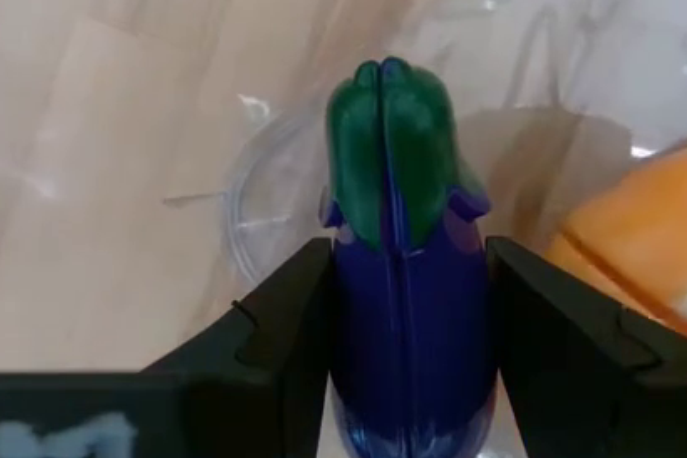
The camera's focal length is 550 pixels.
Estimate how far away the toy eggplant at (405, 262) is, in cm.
8.5
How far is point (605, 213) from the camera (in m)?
0.098
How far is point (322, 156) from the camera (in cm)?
13.6
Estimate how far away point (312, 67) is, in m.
0.137
